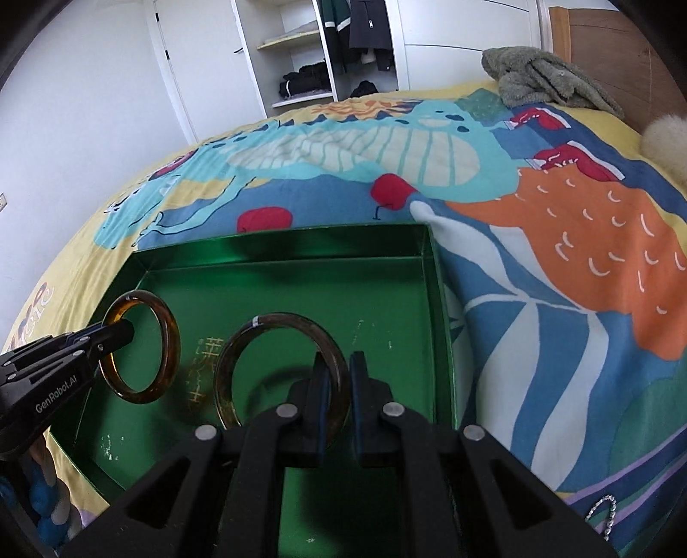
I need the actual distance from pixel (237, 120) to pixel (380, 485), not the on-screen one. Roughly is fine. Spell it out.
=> two hundred thirty-two centimetres
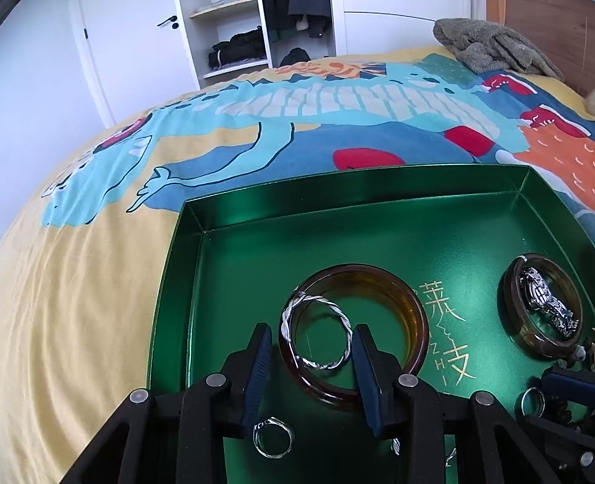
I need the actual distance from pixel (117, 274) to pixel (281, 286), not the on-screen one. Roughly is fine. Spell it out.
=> fourteen centimetres
